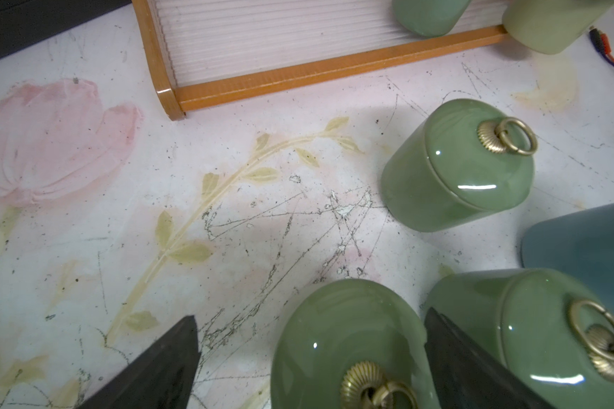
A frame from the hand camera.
**The green canister located at (346, 341) sits on which side of the fingers, left or right? Reply in plain English.**
I'm going with right.

